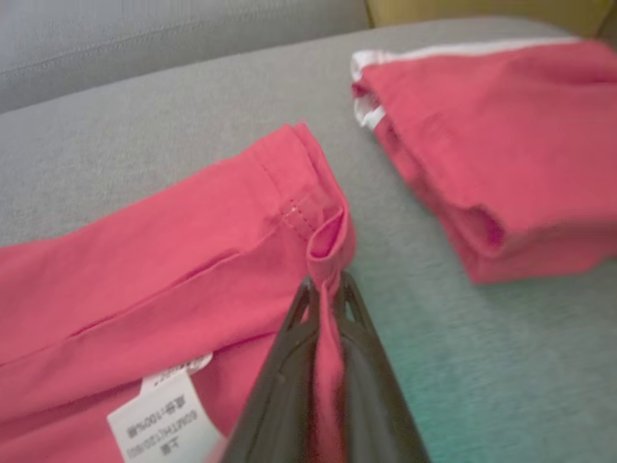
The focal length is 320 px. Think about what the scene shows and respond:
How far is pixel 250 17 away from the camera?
41.3cm

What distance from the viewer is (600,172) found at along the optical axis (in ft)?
0.38

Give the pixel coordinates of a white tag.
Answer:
[162,418]

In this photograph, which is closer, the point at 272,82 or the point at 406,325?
the point at 406,325

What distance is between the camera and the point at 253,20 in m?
0.41

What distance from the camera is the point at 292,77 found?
0.25 meters

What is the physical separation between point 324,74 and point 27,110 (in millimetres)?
252

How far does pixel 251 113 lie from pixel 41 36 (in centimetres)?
40.1

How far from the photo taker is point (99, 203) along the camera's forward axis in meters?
0.19

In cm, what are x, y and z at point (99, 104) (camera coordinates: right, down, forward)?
(-16.4, -10.0, 26.0)

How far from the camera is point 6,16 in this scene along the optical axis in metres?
0.47

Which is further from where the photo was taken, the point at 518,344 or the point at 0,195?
the point at 0,195

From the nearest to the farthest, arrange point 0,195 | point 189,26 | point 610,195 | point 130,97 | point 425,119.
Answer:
point 610,195 → point 425,119 → point 0,195 → point 130,97 → point 189,26

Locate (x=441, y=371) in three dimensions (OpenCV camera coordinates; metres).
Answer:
(0.054, 0.057, 0.122)

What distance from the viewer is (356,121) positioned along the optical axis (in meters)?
0.20

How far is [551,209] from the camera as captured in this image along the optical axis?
0.10 metres

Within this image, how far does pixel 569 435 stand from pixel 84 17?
1.998 feet
